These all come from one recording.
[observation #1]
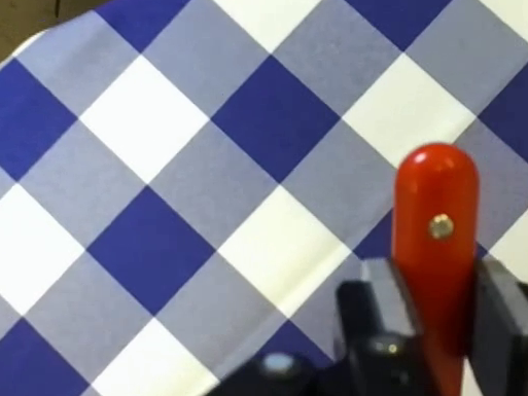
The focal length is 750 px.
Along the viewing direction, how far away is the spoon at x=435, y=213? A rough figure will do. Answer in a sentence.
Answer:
From the viewpoint of this photo, the spoon at x=435, y=213 is 16 cm away.
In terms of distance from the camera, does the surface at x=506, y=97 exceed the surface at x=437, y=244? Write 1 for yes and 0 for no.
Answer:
1
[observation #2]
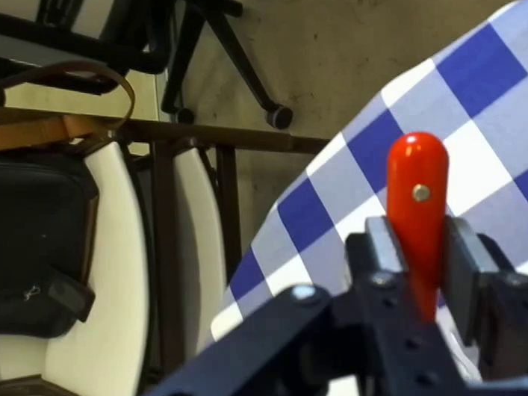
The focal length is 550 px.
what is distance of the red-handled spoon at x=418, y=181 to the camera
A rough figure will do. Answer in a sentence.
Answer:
The distance between the lens and the red-handled spoon at x=418, y=181 is 16 cm.
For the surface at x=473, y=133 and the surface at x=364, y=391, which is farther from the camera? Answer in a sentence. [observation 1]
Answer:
When the surface at x=473, y=133 and the surface at x=364, y=391 are compared by camera distance, the farther is the surface at x=473, y=133.
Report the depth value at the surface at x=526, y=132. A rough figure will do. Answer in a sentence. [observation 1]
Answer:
The depth of the surface at x=526, y=132 is 33 cm.
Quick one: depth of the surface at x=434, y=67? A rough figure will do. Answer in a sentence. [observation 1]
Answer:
The distance from the camera to the surface at x=434, y=67 is 34 cm.
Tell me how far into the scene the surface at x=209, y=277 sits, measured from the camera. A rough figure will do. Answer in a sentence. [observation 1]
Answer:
The camera depth at the surface at x=209, y=277 is 34 cm.
